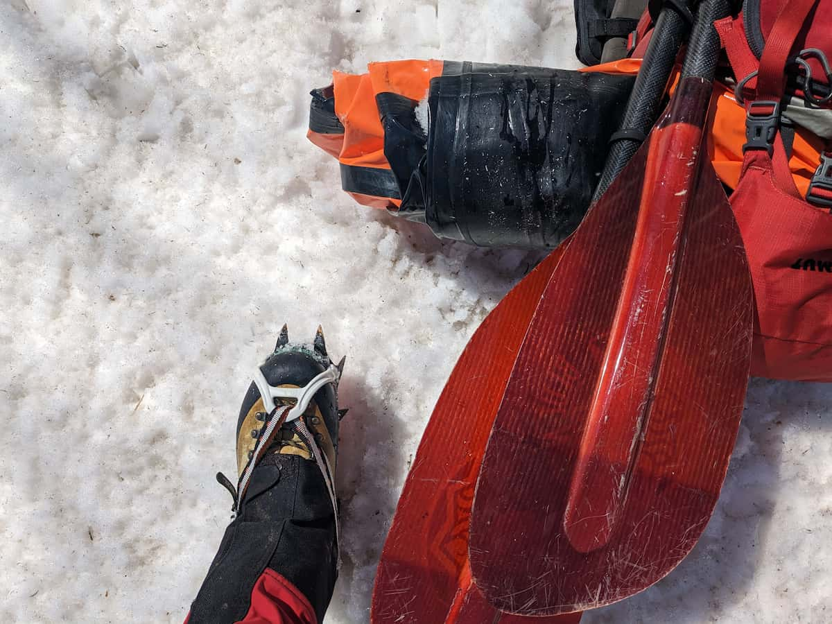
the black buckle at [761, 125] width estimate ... 30 mm.
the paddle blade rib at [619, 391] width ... 215 mm.
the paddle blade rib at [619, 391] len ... 521 mm.
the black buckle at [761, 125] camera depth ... 678 mm.
